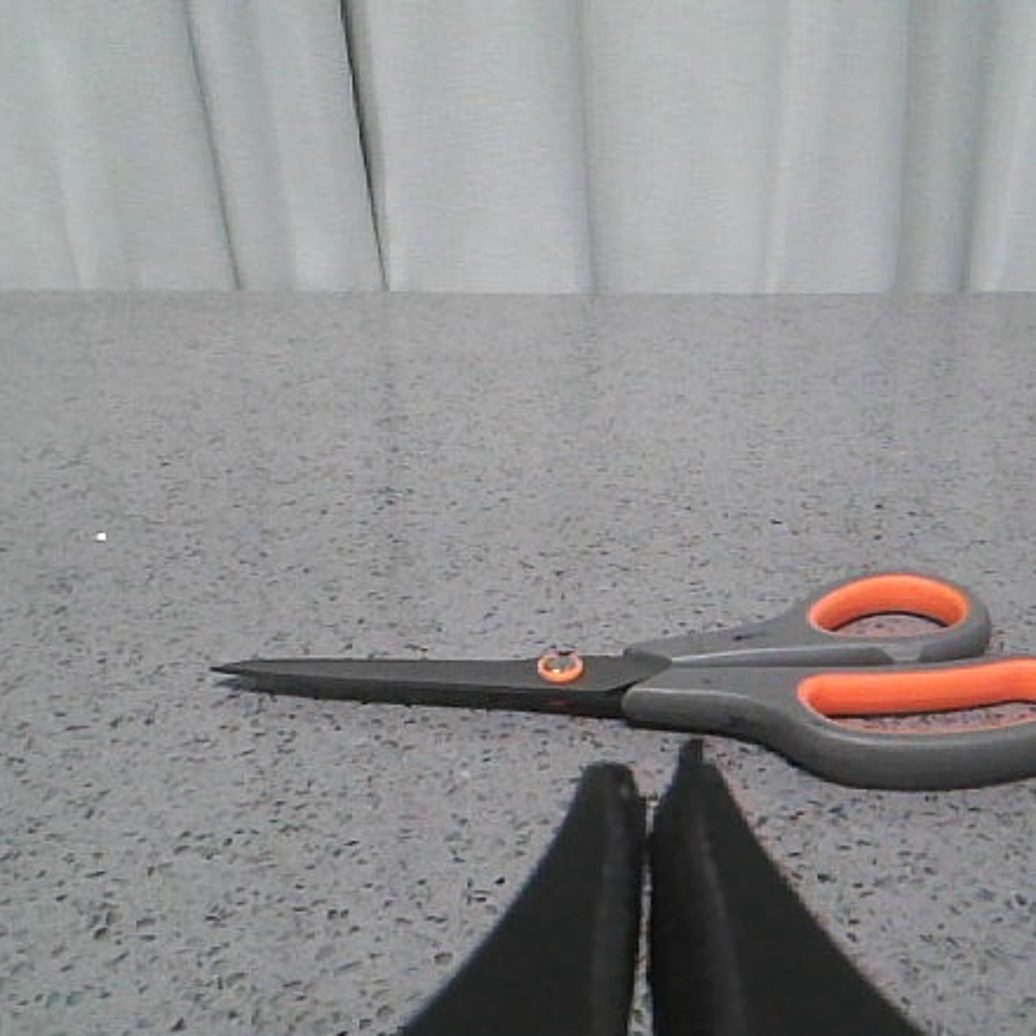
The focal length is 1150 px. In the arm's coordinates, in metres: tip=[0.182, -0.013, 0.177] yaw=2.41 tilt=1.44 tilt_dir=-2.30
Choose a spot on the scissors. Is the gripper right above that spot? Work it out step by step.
Scissors: pixel (703, 682)
Going straight down, the gripper lands: below the picture
Offset right in the picture ≈ 0.013 m
Offset up in the picture ≈ 0.123 m
Picture right, in the arm's axes = (cos(yaw), sin(yaw)) = (cos(2.41), sin(2.41)) = (-0.744, 0.668)
Picture up, in the arm's axes = (-sin(yaw), cos(yaw)) = (-0.668, -0.744)
Move = offset right · picture right + offset up · picture up = 0.013 · (-0.744, 0.668) + 0.123 · (-0.668, -0.744) = (-0.092, -0.083) m
Goal = tip + move = (0.182, -0.013) + (-0.092, -0.083) = (0.090, -0.096) m
Distance to move = √((-0.092)² + (-0.083)²) = 0.124 m
Lined up (within 0.02 m)? 0.124 ≥ 0.02, so no
